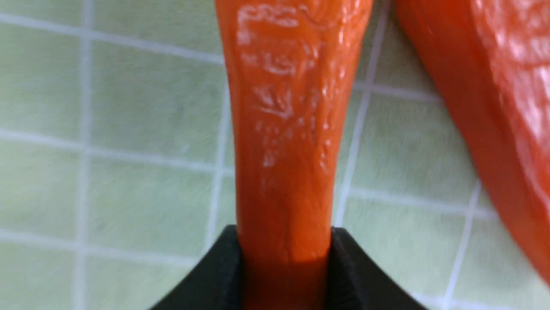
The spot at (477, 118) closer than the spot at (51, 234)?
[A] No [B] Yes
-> [B] Yes
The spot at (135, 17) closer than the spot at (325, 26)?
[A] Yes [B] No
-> [B] No
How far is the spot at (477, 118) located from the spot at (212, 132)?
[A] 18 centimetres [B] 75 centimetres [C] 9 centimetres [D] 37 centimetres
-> [C] 9 centimetres
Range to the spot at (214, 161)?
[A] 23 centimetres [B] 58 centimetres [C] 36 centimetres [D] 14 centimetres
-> [D] 14 centimetres
